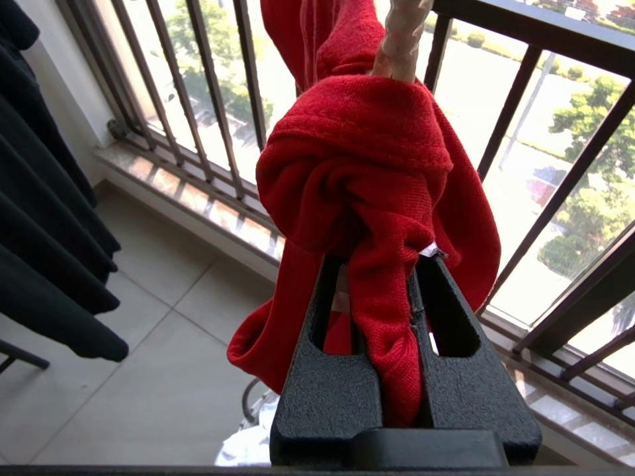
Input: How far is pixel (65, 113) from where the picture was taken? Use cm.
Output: about 152.1 cm
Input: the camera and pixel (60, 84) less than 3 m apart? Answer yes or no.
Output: yes
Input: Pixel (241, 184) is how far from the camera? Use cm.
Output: about 135.8 cm
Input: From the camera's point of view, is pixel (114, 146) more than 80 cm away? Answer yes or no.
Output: yes
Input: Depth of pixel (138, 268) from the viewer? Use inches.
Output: about 65.4 in
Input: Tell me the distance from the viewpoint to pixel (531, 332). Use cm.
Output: about 102.7 cm
